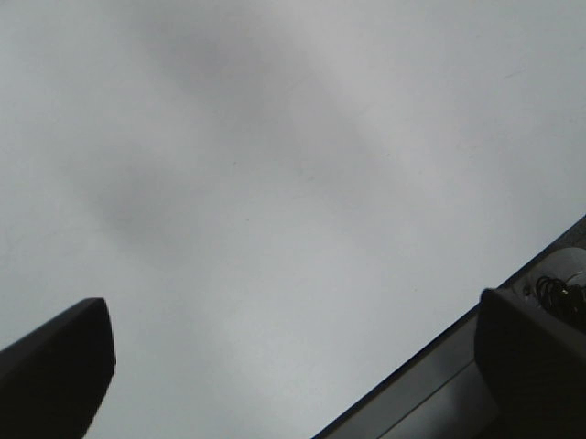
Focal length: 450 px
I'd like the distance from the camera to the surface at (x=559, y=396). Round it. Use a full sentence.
The distance between the lens and the surface at (x=559, y=396) is 3in.

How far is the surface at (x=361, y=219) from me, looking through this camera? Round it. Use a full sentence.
The camera sees the surface at (x=361, y=219) at a depth of 12in.

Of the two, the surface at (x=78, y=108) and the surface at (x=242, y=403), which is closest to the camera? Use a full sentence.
Between the surface at (x=242, y=403) and the surface at (x=78, y=108), the nearer to the camera turns out to be the surface at (x=78, y=108).

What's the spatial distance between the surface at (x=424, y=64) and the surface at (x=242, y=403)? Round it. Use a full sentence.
The 3D distance between the surface at (x=424, y=64) and the surface at (x=242, y=403) comes to 10in.

